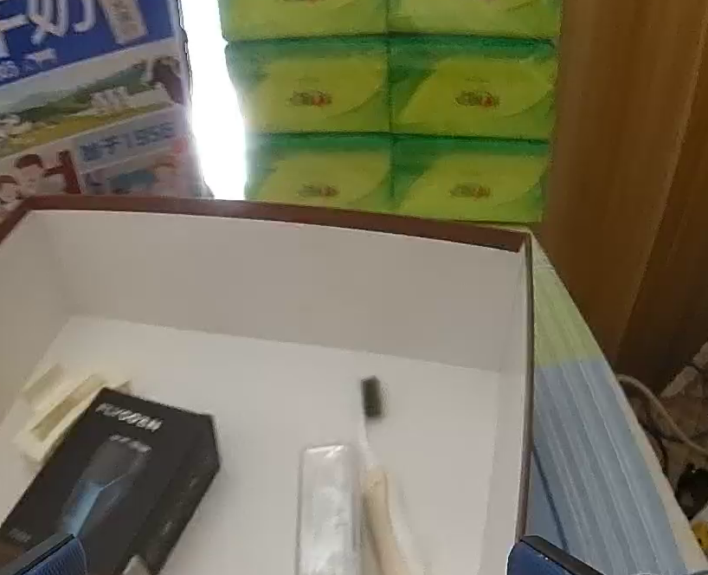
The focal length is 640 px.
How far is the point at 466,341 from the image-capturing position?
0.425 meters

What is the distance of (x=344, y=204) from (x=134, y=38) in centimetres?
22.9

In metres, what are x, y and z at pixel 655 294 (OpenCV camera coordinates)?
(0.434, -0.002, 0.862)

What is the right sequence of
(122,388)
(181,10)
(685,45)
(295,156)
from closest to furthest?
(122,388) < (181,10) < (295,156) < (685,45)

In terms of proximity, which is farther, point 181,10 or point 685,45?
point 685,45

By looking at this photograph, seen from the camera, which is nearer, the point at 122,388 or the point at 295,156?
the point at 122,388

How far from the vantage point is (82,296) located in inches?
18.75

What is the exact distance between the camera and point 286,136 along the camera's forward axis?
0.534 m

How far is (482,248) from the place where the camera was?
0.374 metres

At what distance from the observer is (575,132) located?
2.210 ft

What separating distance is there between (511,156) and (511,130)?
0.92 inches

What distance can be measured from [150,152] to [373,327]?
236 millimetres

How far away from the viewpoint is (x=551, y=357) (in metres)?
0.454

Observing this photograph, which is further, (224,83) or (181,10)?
(224,83)

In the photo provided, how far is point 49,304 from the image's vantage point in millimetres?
462

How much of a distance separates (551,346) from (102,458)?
0.319 m

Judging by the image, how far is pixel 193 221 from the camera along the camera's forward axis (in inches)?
16.00

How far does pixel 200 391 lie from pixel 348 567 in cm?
19.0

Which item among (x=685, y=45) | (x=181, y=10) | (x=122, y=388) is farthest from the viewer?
(x=685, y=45)

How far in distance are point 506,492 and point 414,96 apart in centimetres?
32.7

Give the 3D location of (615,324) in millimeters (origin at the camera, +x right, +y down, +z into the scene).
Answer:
(379, 43, 883)

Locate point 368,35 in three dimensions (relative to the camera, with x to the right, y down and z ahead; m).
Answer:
(0.014, -0.197, 0.477)

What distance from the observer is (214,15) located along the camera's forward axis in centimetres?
48.9
